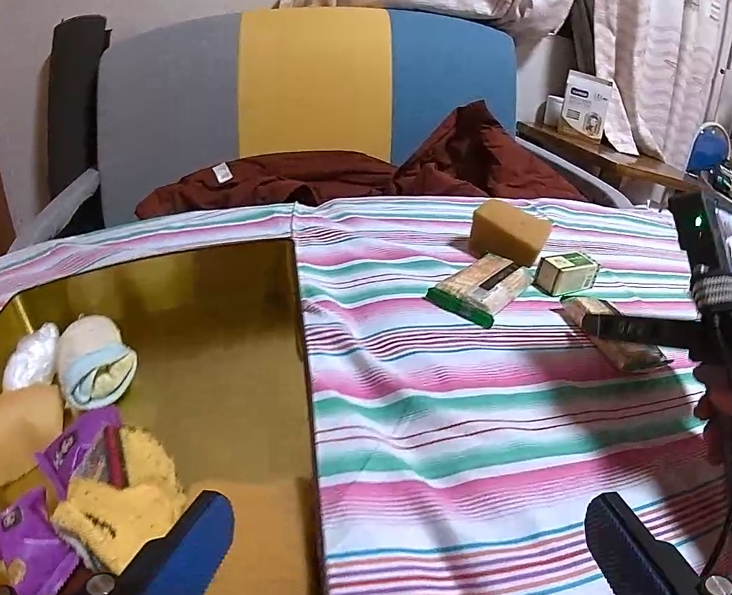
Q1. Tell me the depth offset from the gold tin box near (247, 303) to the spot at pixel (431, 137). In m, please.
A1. about 0.534 m

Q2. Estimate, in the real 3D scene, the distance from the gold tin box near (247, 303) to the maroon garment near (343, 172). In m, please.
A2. about 0.700 m

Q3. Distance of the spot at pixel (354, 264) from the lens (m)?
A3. about 0.399 m

